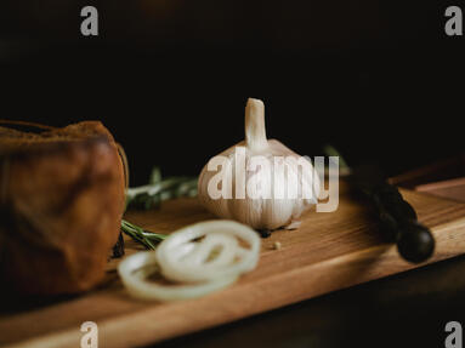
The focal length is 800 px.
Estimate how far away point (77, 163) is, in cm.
30.7
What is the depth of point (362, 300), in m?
0.336
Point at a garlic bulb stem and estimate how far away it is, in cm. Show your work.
Position in the image: (255, 125)
Edge pixels: (254, 98), (256, 152)
Apparent span = √((256 - 254)² + (152 - 98)²) = 54 px
True span ≈ 2.6 cm
Depth = focal length × true span / apparent span = 800 × 2.6 / 54 = 38.5 cm
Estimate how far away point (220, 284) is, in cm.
31.8
